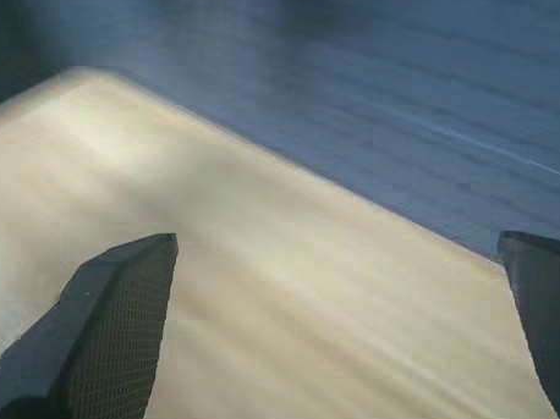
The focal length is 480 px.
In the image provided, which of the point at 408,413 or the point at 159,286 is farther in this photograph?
the point at 408,413

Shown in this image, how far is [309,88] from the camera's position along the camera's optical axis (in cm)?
34.1

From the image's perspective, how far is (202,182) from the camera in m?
0.41

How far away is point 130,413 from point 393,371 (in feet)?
0.75

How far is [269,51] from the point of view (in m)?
0.34

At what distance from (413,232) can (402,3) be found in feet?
0.53

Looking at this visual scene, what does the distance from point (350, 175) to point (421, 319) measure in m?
0.12

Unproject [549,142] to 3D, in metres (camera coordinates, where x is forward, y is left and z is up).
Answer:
(0.243, -0.138, 0.035)

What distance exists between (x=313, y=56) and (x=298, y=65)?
0.68 inches

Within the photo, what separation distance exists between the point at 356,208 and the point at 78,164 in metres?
0.26

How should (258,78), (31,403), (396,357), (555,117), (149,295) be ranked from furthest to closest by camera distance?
1. (258,78)
2. (396,357)
3. (555,117)
4. (149,295)
5. (31,403)

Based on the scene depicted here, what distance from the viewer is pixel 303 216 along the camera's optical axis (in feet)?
1.22

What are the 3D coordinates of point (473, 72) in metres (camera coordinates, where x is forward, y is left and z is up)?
(0.248, -0.101, 0.072)

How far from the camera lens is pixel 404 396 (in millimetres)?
268

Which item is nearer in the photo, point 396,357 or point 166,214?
point 396,357

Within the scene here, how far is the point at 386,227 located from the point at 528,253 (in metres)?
0.26

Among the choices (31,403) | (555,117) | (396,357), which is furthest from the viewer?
(396,357)

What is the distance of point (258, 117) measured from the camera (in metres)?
0.41

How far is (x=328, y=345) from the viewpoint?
296 millimetres

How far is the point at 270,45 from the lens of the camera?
0.34 meters

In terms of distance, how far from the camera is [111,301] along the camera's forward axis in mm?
74

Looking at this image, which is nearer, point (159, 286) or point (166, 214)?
point (159, 286)

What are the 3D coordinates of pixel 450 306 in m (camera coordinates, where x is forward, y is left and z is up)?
(0.302, -0.108, -0.061)
